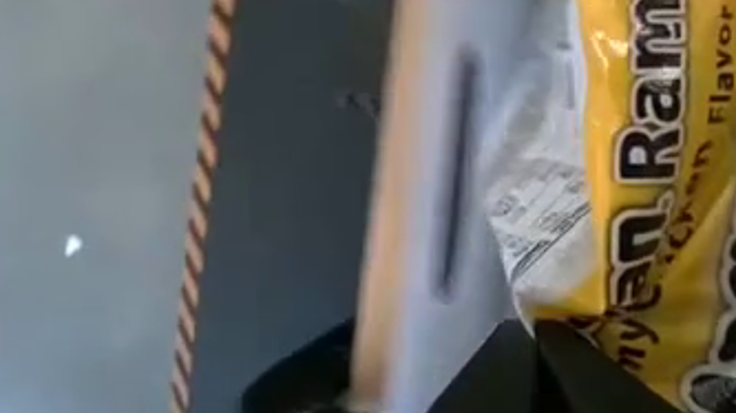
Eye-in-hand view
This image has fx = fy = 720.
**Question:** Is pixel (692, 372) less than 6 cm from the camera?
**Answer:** no

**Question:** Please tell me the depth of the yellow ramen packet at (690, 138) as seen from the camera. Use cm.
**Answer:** 8.8 cm

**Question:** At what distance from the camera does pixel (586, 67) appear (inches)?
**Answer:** 3.6 in

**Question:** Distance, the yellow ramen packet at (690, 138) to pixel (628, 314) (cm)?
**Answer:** 2.5 cm

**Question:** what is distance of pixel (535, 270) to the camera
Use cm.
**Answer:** 10.1 cm

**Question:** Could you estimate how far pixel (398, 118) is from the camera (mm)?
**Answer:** 214 mm

